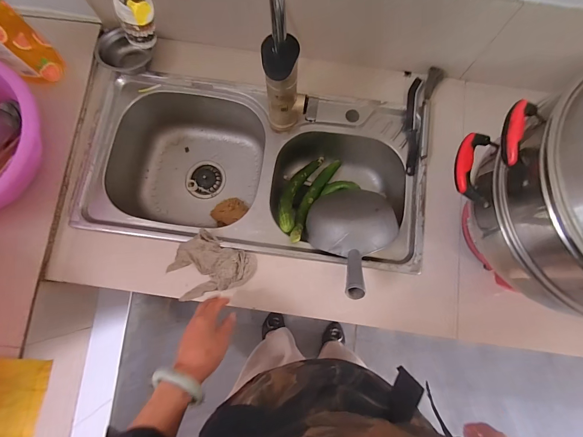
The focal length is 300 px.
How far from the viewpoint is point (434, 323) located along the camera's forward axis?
1.894 feet

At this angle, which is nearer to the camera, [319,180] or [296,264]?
[296,264]

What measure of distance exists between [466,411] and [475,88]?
1.130 meters

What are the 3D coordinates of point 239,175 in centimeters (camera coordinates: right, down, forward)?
(-14.1, -11.6, 80.8)

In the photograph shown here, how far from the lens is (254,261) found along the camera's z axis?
604 mm

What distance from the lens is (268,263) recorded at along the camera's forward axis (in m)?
0.613

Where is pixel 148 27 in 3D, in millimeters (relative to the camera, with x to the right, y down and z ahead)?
(-182, -243, 382)

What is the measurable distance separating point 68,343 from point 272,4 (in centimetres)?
79.2

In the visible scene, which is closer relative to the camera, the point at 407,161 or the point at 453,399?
the point at 407,161

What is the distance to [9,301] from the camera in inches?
23.60

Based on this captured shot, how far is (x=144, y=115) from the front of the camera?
2.532 ft

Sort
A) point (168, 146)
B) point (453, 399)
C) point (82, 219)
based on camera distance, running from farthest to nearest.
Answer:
point (453, 399), point (168, 146), point (82, 219)

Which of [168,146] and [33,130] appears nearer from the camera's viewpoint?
[33,130]

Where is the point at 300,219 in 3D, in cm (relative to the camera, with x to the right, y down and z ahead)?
(2.0, 0.3, 66.7)

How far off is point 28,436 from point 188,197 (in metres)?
0.553

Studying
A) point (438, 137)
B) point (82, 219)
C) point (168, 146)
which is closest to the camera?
point (82, 219)

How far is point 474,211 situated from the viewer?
48.7cm

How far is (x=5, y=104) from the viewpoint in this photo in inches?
23.26

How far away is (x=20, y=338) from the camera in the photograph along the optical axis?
1.892 ft

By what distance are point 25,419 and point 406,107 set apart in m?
0.960

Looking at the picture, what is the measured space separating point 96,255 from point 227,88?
0.452 meters

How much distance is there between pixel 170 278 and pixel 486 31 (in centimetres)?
76.8

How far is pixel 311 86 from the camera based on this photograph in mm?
750
